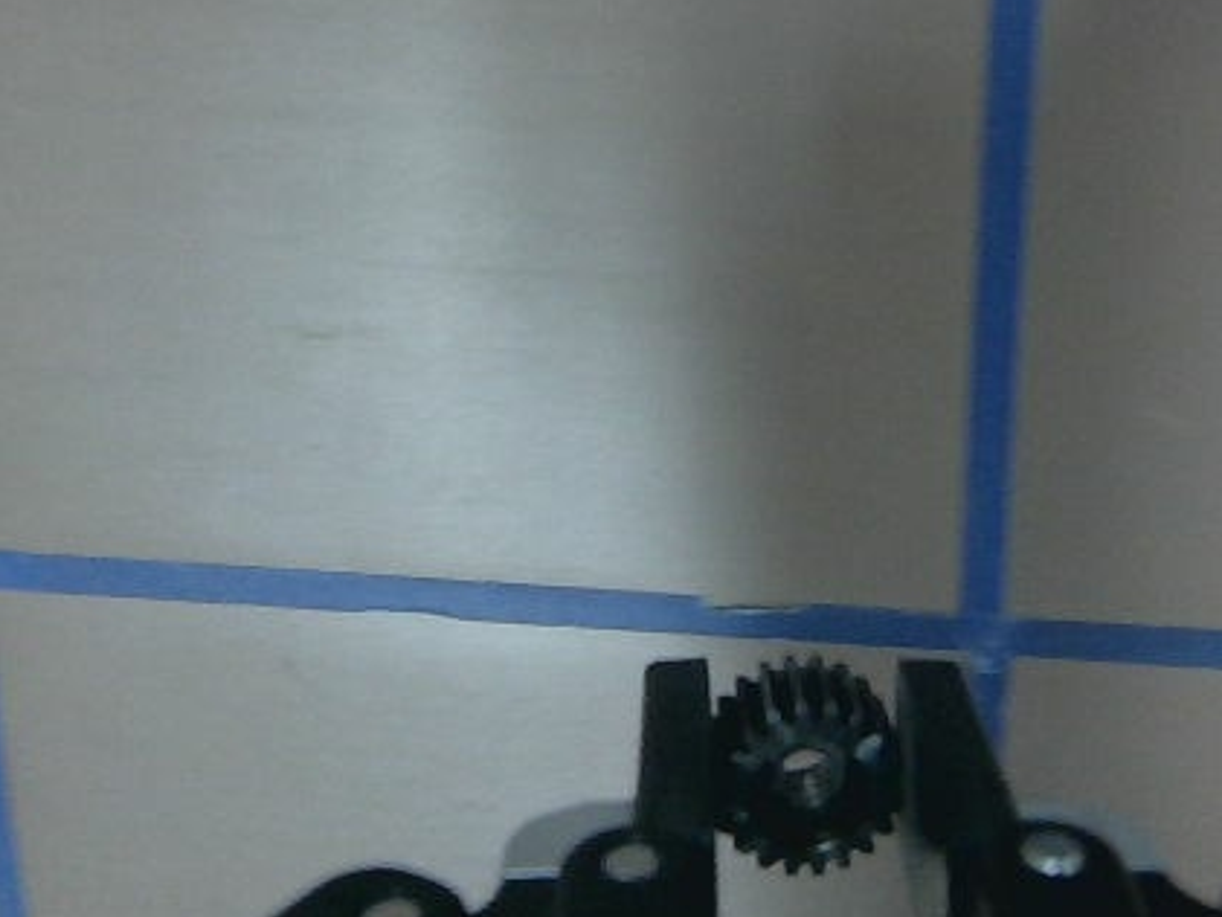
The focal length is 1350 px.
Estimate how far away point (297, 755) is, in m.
0.330
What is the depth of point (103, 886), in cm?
34.4
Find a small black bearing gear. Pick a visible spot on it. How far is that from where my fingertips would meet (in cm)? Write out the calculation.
Where the fingertips would meet: pixel (803, 743), depth ~ 16.0 cm
Small black bearing gear: pixel (802, 732), depth ~ 14.1 cm
Forward = object depth - fingertip depth = 14.1 - 16.0 = -1.9 cm
Right of the fingertips ~ -0.2 cm
Down from the fingertips ~ -0.8 cm
Straight-line distance = sqrt(forward**2 + right**2 + down**2) = sqrt((-1.9)**2 + (-0.2)**2 + (-0.8)**2) = 2.1 cm
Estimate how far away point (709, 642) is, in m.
0.312
